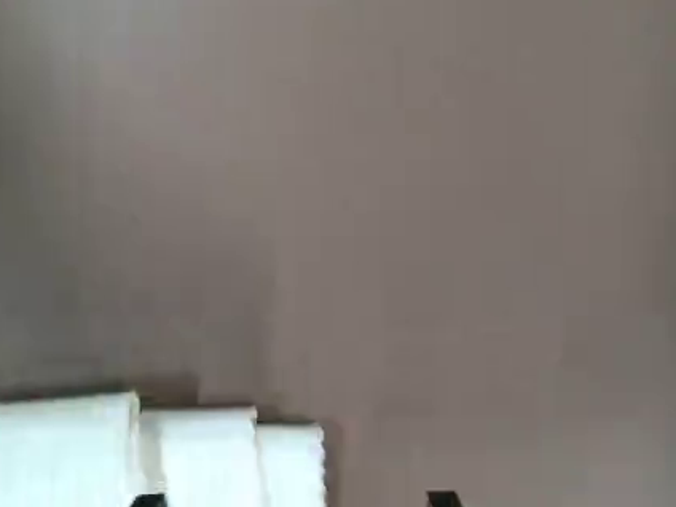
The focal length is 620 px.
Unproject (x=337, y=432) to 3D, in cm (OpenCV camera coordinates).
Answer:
(0.0, 6.8, 23.1)

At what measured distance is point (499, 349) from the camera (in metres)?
0.231

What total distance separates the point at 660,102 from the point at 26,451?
0.870ft

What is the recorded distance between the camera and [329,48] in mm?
244

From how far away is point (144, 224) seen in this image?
241 millimetres

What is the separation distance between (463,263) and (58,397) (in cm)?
16.6

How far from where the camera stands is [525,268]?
23.3 centimetres

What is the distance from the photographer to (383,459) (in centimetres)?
22.9

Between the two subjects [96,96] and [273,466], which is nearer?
[273,466]

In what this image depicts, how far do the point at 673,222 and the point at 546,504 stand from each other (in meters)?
0.116

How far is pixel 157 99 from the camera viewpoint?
0.245 metres

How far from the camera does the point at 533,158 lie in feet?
0.773

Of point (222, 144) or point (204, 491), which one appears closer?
point (204, 491)

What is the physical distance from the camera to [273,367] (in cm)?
23.5

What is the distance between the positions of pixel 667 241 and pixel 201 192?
17.7cm

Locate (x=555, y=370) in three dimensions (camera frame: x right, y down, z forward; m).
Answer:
(0.081, 0.044, 0.228)

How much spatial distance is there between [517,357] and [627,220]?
6.5 centimetres

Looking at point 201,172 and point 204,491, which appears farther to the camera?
point 201,172

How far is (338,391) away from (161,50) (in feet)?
0.493

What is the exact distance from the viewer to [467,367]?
0.231 m

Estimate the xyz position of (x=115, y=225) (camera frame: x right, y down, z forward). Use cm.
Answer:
(-8.7, -1.1, 24.2)
